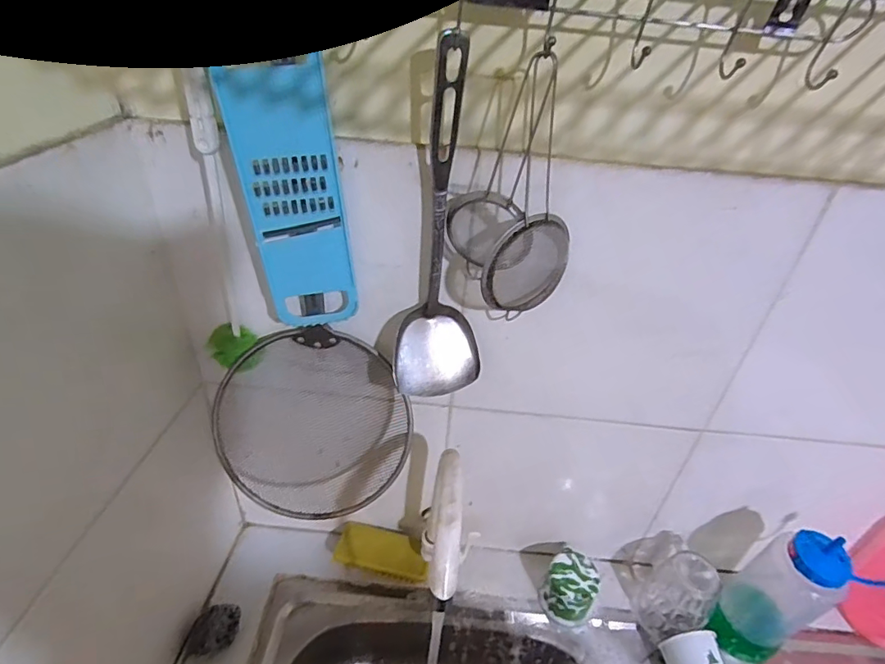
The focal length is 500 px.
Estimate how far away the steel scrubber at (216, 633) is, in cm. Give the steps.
Endpoints: (190, 629), (239, 629)
True size: about 6.2 cm
Size in the image = 239 - 190 = 49 px
Distance = focal length * true size / size in the image = 500 * 6.2 / 49 = 63.3 cm
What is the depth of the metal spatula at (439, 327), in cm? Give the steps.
Endpoints: (441, 31), (441, 395)
True size: about 32.5 cm
Size in the image = 395 - 31 = 364 px
Distance = focal length * true size / size in the image = 500 * 32.5 / 364 = 44.6 cm
